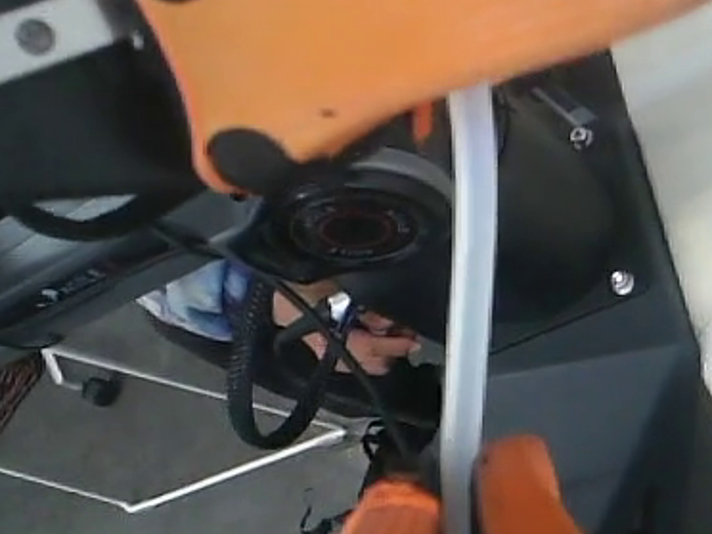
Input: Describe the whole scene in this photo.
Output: An orange and black device fills the top of the view, and a pale translucent strip or tube runs down between two orange tips at the bottom edge. Behind it are dark panels with shiny bolts, a looped black cable or hose and a person's hand. White lines or bars cross the grey floor at the lower left.
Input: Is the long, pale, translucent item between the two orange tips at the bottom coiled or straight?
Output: Straight
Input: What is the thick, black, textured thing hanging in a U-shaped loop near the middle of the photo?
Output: It looks like a black sleeved cable or hose.
Input: Identify whichever of pixel (312, 490) and the point @ (605, 289) lies farther from the camera.
Output: pixel (312, 490)
